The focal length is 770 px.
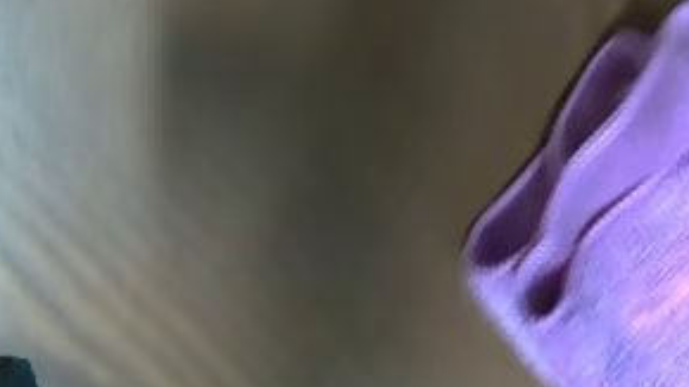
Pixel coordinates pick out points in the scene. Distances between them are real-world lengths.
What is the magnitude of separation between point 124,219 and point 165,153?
2.1 cm

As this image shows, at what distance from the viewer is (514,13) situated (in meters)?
0.246

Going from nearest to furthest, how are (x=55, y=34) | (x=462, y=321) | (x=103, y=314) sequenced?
(x=55, y=34)
(x=103, y=314)
(x=462, y=321)

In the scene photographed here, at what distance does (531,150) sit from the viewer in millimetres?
262

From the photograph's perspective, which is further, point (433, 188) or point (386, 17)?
point (433, 188)

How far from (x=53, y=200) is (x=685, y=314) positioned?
19.8cm

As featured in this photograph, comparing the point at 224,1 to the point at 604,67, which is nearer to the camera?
the point at 224,1

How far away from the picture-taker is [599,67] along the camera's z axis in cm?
25.8

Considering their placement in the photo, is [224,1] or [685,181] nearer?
[224,1]

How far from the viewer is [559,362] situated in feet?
0.846

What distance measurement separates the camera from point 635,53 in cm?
25.4

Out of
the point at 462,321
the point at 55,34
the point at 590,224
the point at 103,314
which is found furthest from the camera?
the point at 462,321

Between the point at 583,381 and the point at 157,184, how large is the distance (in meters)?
0.153

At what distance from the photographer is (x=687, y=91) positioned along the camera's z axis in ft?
0.765

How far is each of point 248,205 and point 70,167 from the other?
1.98 inches

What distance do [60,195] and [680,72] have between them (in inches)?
7.32

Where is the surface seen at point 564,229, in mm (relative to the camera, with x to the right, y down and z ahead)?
(70, 11, 244)

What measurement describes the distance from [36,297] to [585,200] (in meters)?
0.163

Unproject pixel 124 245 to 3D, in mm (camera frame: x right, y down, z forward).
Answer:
(-61, 14, 219)

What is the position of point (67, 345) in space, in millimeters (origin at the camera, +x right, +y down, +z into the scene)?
(-76, 41, 220)

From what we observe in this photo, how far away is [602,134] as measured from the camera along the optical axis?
0.777ft

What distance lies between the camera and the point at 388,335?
25.9cm

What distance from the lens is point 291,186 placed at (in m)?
0.233
